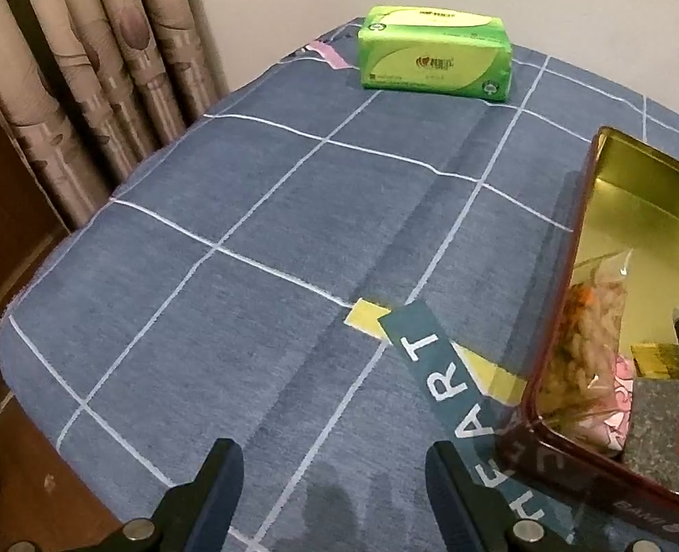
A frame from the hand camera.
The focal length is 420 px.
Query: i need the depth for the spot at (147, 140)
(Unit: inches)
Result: 28.5 inches.
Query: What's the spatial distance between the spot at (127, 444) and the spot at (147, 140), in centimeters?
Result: 69.6 centimeters.
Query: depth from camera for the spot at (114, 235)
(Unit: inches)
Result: 10.8 inches.
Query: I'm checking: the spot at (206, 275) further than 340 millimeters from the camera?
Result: No.
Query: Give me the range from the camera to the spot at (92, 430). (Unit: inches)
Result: 7.3 inches.
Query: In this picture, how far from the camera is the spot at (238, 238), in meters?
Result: 0.260 meters.
